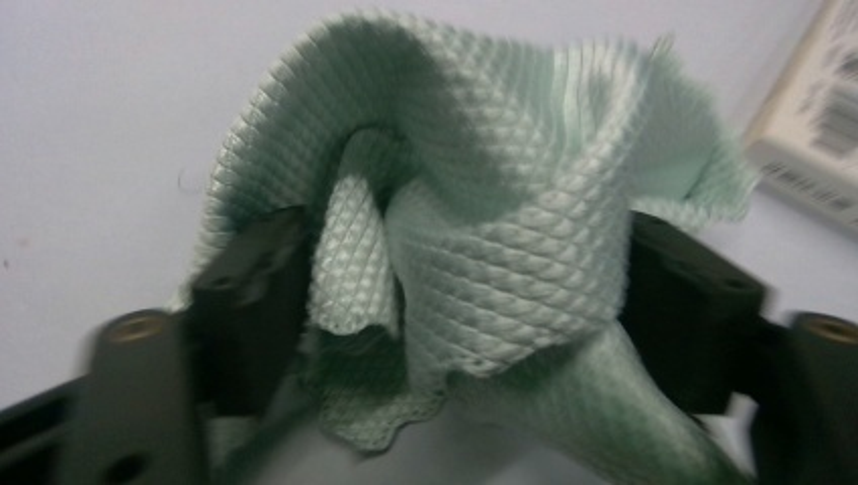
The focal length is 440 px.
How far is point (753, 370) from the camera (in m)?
0.07
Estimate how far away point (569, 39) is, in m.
0.17
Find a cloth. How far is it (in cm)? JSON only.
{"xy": [472, 150], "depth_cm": 7.3}
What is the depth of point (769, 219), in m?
0.13
